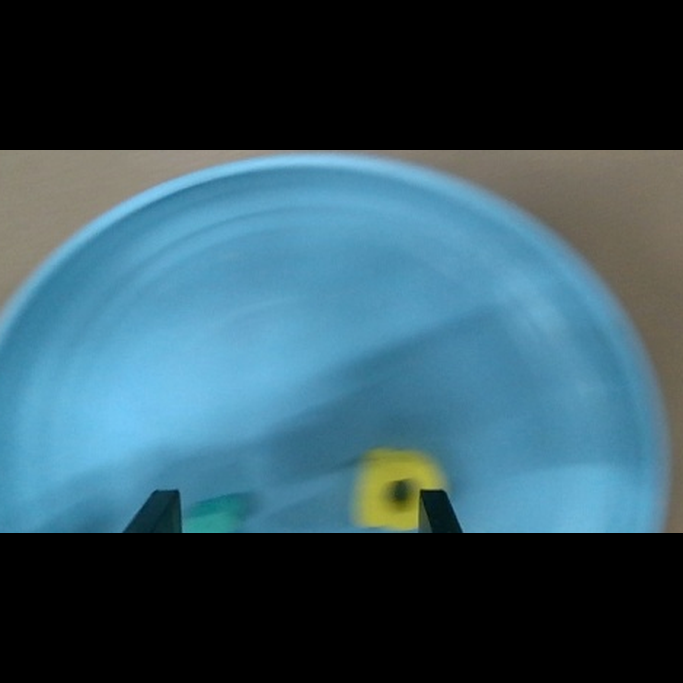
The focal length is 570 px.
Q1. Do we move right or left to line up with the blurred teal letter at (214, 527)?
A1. Left

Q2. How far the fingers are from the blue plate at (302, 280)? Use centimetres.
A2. 7 cm

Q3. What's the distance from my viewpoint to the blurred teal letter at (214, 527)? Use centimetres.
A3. 17 cm

